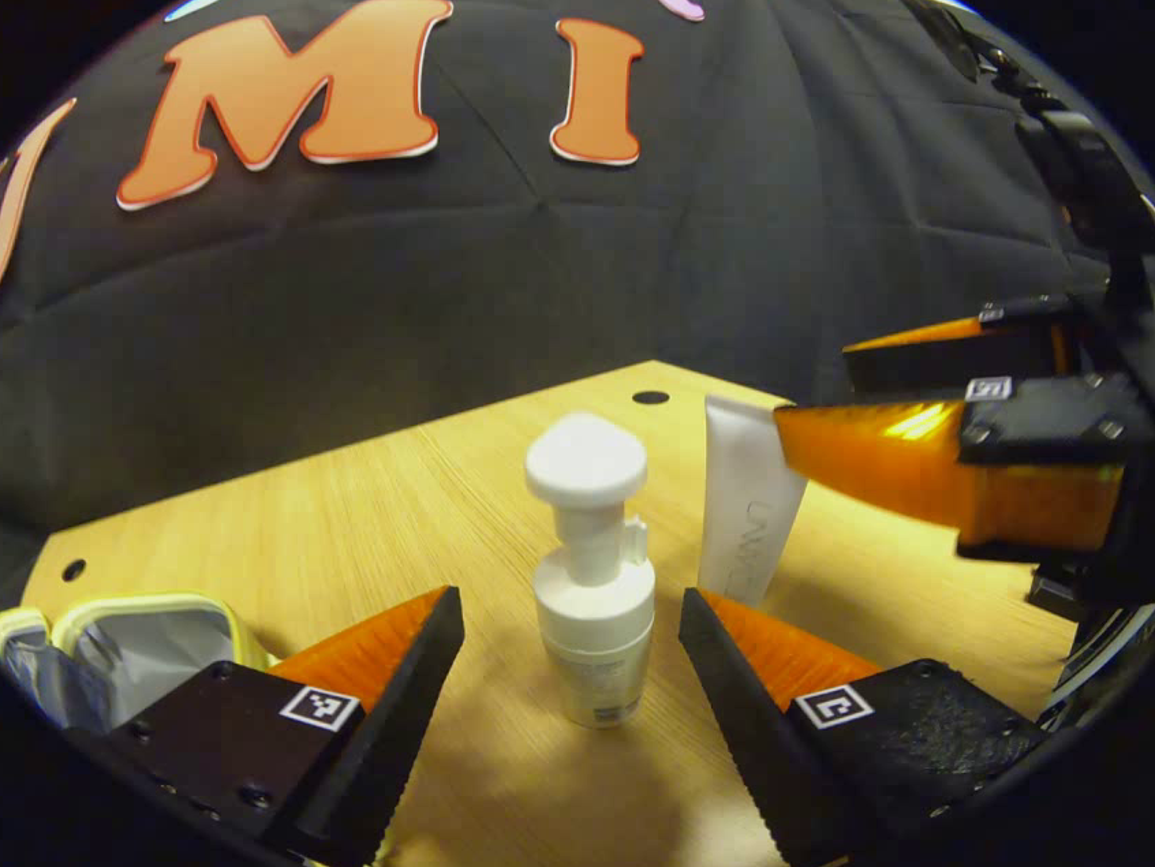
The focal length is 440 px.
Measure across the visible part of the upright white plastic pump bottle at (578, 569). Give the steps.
Real span ≈ 4.1 cm
Opposite edges: (536, 572), (652, 564)
Span in the image = √((652 − 536)² + (572 − 564)²) = 116 px
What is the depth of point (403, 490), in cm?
42.0
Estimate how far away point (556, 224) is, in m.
0.577
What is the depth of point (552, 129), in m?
0.496
